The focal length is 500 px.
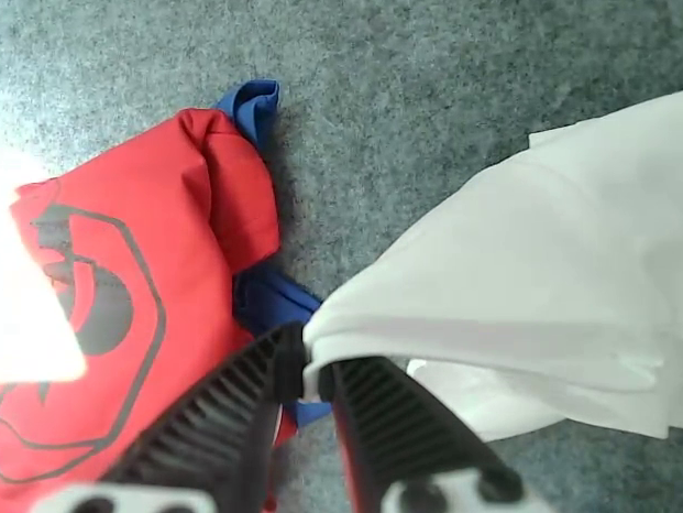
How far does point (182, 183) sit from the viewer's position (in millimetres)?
197

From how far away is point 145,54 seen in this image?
247 mm

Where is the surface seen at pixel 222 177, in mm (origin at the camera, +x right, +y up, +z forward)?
(-50, 33, 208)

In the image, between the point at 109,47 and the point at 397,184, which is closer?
the point at 397,184

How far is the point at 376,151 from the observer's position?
22.5 cm

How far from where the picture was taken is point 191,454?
0.086 meters

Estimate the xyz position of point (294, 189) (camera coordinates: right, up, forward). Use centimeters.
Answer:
(-2.2, 3.1, 23.4)

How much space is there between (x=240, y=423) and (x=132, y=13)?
0.762ft

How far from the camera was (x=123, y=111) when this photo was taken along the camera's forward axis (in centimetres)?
25.1

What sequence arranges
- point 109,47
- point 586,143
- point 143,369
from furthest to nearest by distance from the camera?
point 109,47 → point 143,369 → point 586,143

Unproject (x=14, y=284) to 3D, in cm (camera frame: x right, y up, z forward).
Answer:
(-14.4, -1.2, 21.8)

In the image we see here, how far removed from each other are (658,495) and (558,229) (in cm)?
13.2

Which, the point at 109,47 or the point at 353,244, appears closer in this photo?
the point at 353,244

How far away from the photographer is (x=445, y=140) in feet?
0.720

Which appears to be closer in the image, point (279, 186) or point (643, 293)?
point (643, 293)

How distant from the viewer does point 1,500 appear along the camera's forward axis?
214mm

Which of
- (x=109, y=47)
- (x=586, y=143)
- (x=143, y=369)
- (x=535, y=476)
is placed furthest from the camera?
(x=109, y=47)

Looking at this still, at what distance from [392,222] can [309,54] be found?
86 mm

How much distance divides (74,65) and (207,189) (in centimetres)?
12.1

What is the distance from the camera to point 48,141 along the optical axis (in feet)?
0.856

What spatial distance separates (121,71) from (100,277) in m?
0.112

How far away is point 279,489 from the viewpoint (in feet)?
0.802
